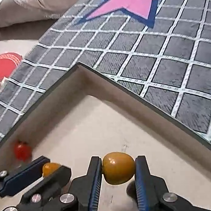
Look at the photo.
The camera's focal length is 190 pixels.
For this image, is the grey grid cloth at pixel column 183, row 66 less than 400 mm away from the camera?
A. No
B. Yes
B. Yes
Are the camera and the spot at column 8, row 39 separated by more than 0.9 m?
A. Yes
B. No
A. Yes
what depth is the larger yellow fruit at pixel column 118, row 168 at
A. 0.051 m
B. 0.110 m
B. 0.110 m
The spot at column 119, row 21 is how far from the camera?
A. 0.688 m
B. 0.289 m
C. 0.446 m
B. 0.289 m
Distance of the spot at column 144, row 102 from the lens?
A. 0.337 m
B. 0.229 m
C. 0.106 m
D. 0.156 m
D. 0.156 m
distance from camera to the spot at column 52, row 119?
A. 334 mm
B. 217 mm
B. 217 mm
